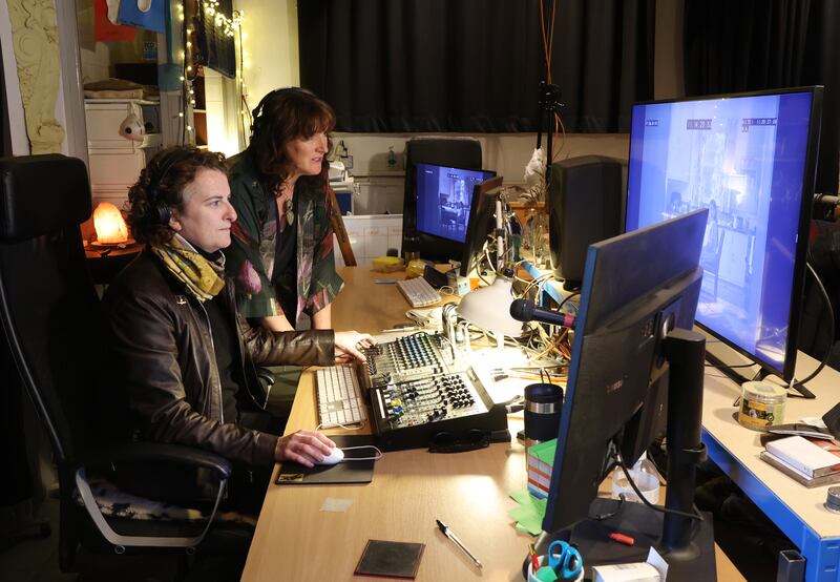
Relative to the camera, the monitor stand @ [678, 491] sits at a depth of 1.78 m.
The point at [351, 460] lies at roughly 2.14 m from the camera.
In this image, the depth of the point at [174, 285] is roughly 2.35 m.
